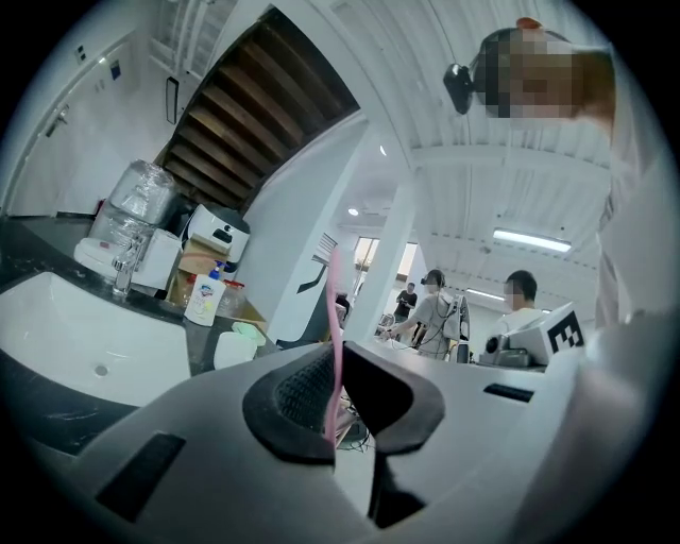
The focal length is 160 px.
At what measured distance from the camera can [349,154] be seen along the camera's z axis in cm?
113.7

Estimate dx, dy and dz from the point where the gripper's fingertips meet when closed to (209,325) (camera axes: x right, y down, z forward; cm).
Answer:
(-39.9, 11.8, 28.2)

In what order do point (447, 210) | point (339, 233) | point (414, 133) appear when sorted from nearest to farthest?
point (414, 133) → point (447, 210) → point (339, 233)

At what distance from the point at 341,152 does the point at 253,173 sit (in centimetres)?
124.6

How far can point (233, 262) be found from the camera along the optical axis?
4.157 ft

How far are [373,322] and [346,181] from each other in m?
1.25

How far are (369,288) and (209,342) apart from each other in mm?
1380

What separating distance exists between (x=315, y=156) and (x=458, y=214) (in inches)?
89.36

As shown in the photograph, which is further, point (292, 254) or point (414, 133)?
point (414, 133)

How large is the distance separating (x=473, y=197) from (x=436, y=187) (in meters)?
0.53

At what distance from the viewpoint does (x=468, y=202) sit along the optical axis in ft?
5.95

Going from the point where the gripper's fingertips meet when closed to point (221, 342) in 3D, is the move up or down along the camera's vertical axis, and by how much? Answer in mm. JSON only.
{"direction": "down", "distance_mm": 91}

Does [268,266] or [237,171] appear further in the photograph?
[237,171]

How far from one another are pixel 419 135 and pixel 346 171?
1088mm

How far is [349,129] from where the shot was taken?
1.39m

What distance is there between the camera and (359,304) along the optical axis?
1.55 metres

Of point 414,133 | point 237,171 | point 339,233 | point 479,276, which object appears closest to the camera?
point 414,133

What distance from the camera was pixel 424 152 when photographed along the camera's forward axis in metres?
1.40

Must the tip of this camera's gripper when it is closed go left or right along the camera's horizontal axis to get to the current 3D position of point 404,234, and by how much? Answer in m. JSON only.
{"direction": "right", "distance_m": 0.677}

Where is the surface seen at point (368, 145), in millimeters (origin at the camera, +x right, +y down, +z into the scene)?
(261, -1124, 1224)

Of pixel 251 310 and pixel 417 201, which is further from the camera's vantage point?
pixel 417 201

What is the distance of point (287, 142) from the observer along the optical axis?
1489 mm

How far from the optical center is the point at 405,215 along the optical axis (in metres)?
1.63

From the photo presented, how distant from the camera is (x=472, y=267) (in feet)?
11.04

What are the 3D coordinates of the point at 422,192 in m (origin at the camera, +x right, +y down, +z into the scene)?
(1.237, -1.139, 2.100)

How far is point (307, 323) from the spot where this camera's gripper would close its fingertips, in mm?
1402

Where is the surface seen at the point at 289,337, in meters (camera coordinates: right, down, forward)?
(-0.423, 0.582, 1.269)
